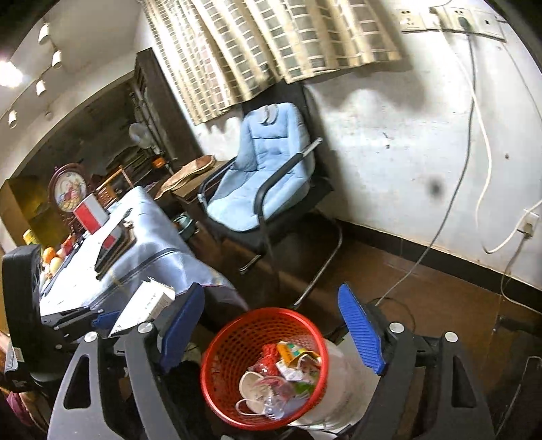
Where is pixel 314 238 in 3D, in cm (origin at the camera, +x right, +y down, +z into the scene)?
(26.0, 11.2, 123.0)

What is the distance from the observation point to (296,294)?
0.97 meters

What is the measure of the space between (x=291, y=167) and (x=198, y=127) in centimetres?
136.8

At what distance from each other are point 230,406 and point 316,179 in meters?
0.83

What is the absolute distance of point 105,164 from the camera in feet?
12.39

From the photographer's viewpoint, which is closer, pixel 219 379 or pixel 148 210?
pixel 219 379

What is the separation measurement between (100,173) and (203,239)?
4.30m

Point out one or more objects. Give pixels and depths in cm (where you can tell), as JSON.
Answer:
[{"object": "red mesh basket", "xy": [217, 359]}, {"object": "medicine box", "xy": [142, 308], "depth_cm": 15.9}, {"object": "checked curtain", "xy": [264, 50], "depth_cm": 66.0}, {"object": "chair", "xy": [261, 183]}]

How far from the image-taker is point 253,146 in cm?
101.4

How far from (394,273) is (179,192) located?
148.5 cm

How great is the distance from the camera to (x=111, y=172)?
3939mm

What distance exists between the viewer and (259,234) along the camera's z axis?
2.373 feet

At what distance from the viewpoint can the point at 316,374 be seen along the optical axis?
0.26 meters

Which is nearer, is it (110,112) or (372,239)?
(372,239)

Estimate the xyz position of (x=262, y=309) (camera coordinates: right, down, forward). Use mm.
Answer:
(-14, 148, 324)

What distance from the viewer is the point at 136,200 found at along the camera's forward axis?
0.53 meters

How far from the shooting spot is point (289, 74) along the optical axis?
1.944ft

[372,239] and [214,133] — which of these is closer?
[372,239]
